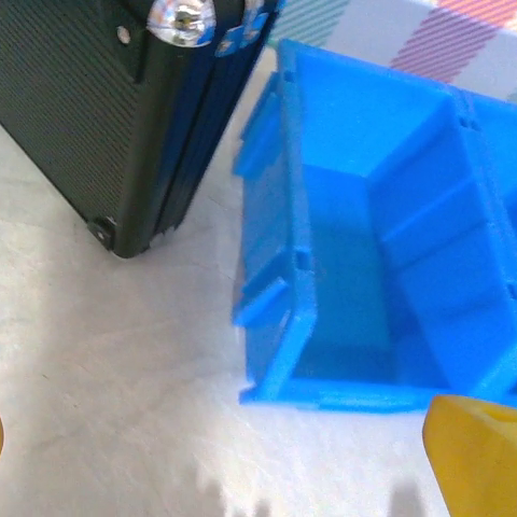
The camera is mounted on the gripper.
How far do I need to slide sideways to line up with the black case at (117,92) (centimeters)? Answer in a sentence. Measured left/right from the fingertips, the black case at (117,92) sits 3.8 cm to the left.
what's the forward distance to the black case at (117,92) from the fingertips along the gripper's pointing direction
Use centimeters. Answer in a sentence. For the fingertips to be even with the black case at (117,92), the arm must advance 11.8 cm.
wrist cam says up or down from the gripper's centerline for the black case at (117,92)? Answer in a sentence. To aim directly at the black case at (117,92), the end effector must shift, in its own camera frame, up.
